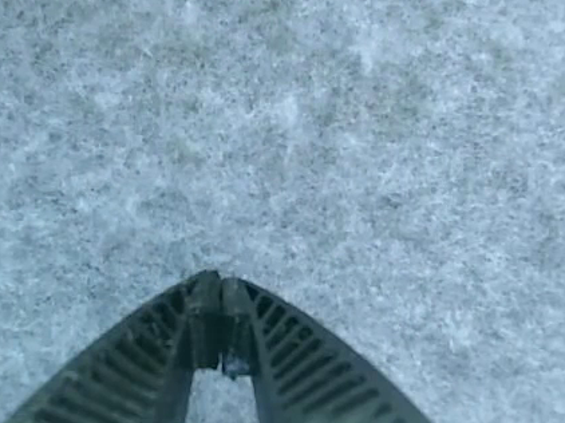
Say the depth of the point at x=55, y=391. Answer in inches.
3.7 inches from the camera.
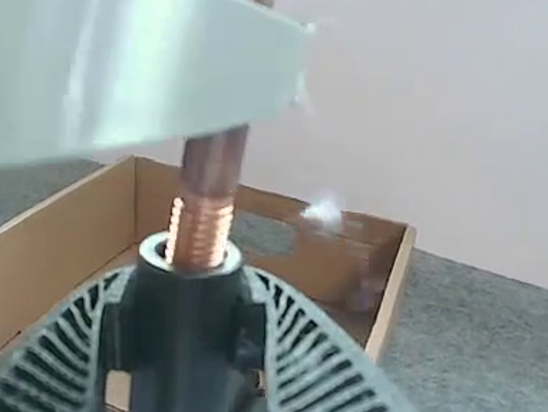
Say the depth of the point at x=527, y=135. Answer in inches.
17.0 inches from the camera.
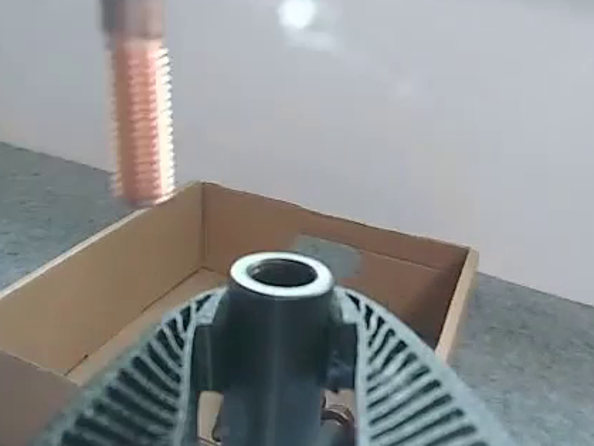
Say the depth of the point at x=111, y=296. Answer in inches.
15.3 inches from the camera.
